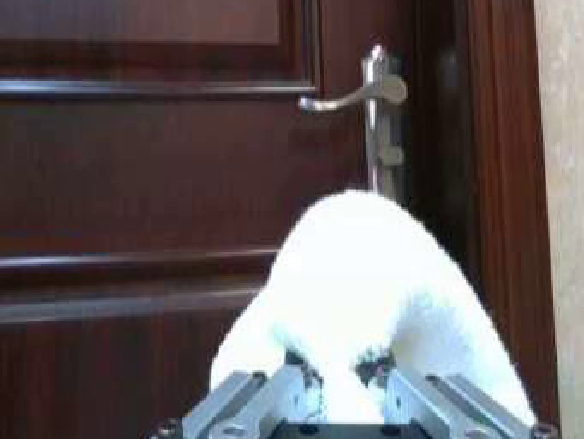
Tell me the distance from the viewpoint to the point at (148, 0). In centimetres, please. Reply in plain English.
61.5 centimeters from the camera.

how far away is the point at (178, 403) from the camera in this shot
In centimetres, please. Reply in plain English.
I'd say 60.1 centimeters.

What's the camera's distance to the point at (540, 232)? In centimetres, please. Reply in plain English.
Approximately 53.0 centimeters.

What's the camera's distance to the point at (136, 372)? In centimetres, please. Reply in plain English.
Looks like 59.7 centimeters.

